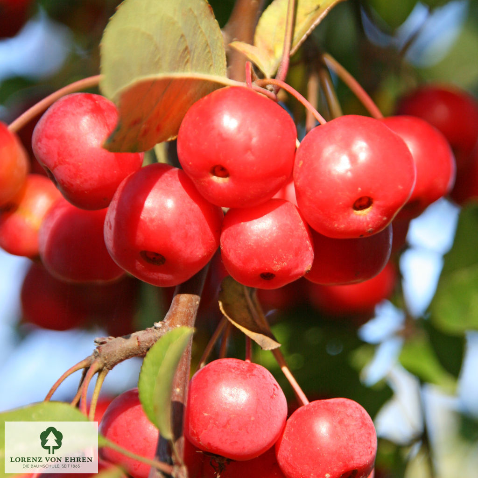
Planning a pinch grasp on the red crabapple at pixel 352,177: how wide is it, in cm? Number only.
Answer: 2.5
What is the true 3D distance from the yellowing leaf at pixel 157,108 to the red crabapple at pixel 352,177, in cm? Number only.
Answer: 4.1
